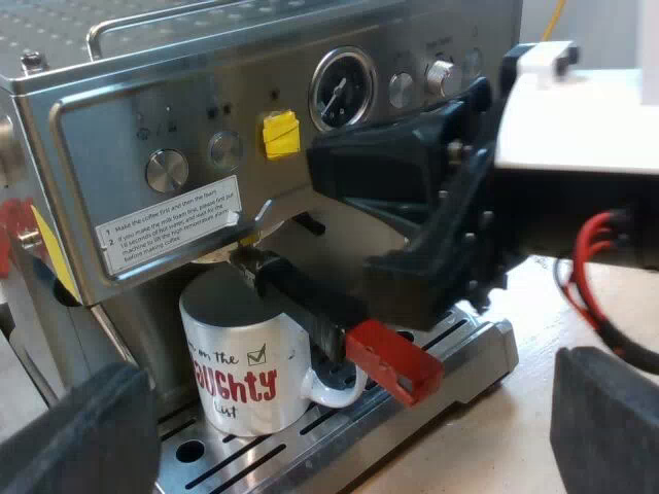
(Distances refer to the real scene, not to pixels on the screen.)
The estimated distance from the spot at pixel (x=596, y=466) to the spot at pixel (x=335, y=444) is 0.345 m.
A straight line from the spot at pixel (x=278, y=408) to the spot at pixel (x=169, y=382) would be 0.092 m long.
For the spot at pixel (x=335, y=444) versus the spot at pixel (x=596, y=466), closer to the camera is the spot at pixel (x=596, y=466).
Comparing the spot at pixel (x=129, y=382) with the spot at pixel (x=315, y=403), the nearer to the camera is the spot at pixel (x=129, y=382).
The camera depth at the spot at pixel (x=524, y=445) is 0.481 m.
The photo places the spot at pixel (x=169, y=382) at a depth of 0.464 m.
Relative to the camera, the spot at pixel (x=278, y=408) sits at a depth of 0.429 m.
